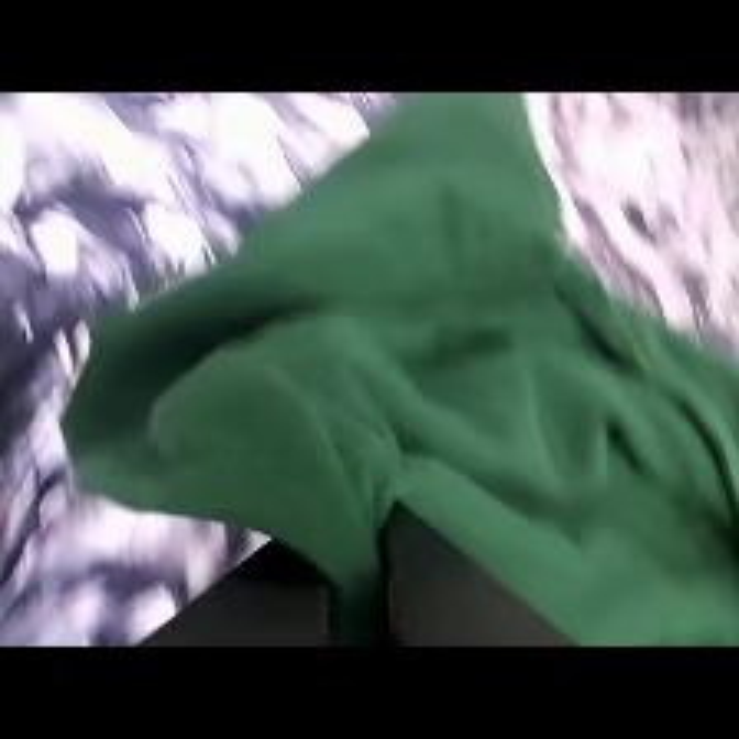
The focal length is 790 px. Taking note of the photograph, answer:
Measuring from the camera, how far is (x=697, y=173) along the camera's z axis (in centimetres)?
41.3

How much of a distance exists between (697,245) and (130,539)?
12.67 inches

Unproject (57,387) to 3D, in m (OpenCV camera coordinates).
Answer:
(-0.089, 0.002, 0.244)

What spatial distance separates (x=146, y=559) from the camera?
25.7 centimetres

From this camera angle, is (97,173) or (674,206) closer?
(97,173)

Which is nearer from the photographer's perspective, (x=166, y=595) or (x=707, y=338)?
(x=166, y=595)

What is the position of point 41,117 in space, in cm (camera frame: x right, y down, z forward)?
(-9.3, -8.2, 24.3)

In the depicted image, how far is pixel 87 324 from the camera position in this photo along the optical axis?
0.249 m

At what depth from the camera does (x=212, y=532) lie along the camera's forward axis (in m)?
0.269

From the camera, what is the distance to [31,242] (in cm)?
24.1

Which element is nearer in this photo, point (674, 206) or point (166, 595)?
point (166, 595)

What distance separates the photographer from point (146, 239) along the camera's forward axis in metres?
0.260

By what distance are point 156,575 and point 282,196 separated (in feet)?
0.455

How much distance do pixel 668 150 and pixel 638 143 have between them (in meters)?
0.023

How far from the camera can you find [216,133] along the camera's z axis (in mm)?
272

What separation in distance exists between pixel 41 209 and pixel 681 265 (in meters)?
0.311

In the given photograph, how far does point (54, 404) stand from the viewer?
244mm

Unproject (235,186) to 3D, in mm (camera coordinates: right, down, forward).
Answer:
(-38, -68, 276)

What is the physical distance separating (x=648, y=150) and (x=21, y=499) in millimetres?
328

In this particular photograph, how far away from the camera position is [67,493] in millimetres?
245
